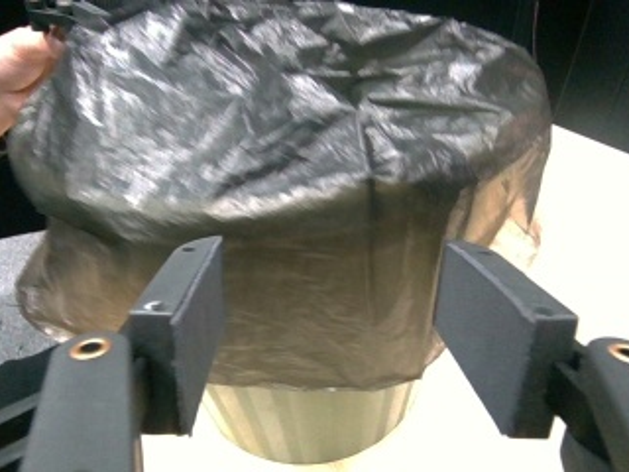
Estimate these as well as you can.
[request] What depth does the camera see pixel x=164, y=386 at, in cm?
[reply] Somewhere near 6.8cm.
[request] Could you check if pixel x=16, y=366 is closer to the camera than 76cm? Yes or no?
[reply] yes
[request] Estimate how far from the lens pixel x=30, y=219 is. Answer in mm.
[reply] 1269mm from the camera.
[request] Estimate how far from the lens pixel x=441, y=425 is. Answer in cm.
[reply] It's about 26.4cm away.
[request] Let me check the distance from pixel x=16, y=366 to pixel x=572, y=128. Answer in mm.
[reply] It comes to 1800mm.
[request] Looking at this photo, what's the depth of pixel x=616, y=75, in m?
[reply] About 1.439m.
